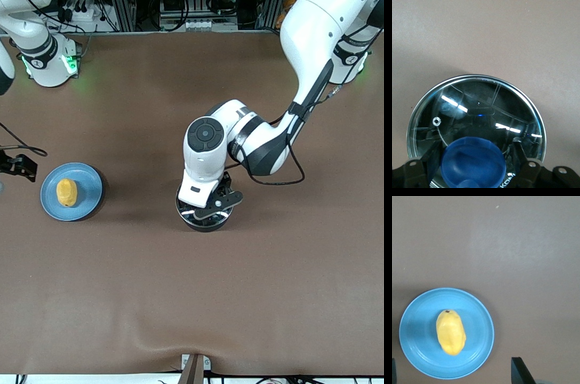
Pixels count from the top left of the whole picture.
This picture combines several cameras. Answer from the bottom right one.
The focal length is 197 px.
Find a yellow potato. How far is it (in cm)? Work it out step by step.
Position in the image: (451, 332)
Edge pixels: (444, 310), (456, 354)
Apparent size = sqrt((456 - 444)^2 + (354 - 310)^2) = 46 px
Physical size ≈ 8.6 cm
Depth = focal length * physical size / apparent size = 197 * 8.6 / 46 = 36.8 cm
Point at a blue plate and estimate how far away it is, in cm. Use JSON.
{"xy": [418, 335], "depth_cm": 42.3}
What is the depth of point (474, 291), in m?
0.42
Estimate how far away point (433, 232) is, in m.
0.40
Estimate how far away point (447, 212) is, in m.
0.40
